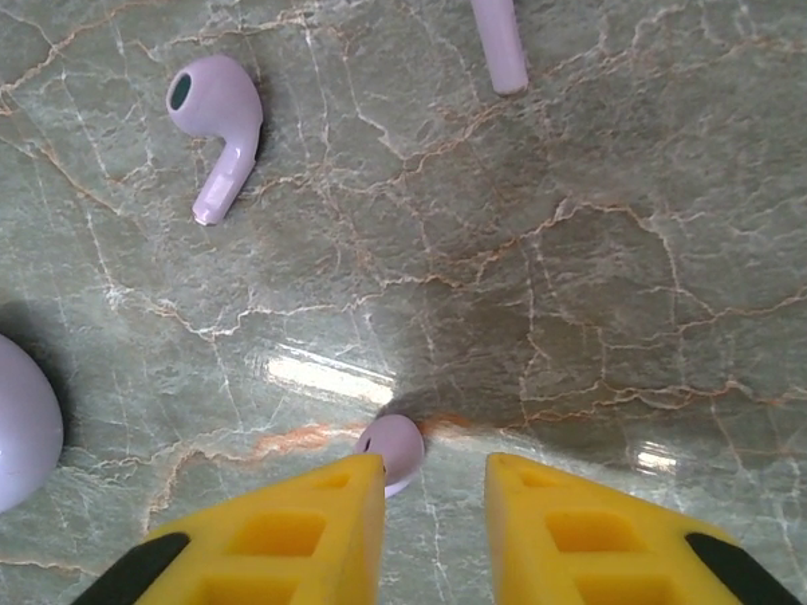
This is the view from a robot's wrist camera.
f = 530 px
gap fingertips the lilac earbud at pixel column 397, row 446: 1.3 centimetres
